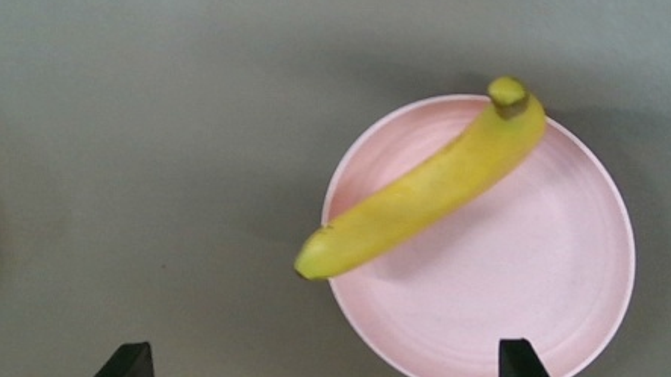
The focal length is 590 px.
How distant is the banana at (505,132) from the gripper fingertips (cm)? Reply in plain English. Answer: 19.6 cm, roughly.
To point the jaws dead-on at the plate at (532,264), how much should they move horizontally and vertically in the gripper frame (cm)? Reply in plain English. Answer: To line the gripper up with the plate at (532,264) in its own frame, it should move 12.0 cm to the right and 4.5 cm down.
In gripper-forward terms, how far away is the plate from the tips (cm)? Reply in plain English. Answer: Around 20.7 cm to go.
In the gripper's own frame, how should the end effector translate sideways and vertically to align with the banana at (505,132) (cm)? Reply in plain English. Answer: It's 9.0 cm to the right and 4.4 cm up.
